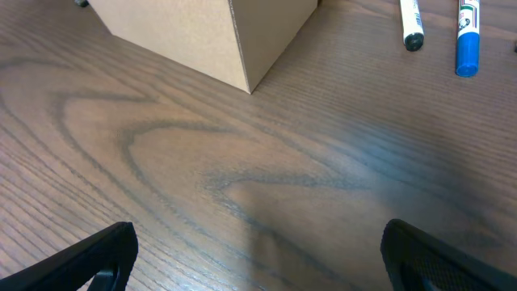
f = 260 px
The end effector reaches the blue marker located at (467, 52) with its fingertips after moving 17.4 cm to the right, 5.1 cm up and 15.7 cm forward.
Measured sideways from the fingers, the position of the box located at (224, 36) is 2.4 cm to the left.
To be level with the box, the gripper must still advance 13.4 cm.
In the gripper's camera frame, the direction toward the box is up.
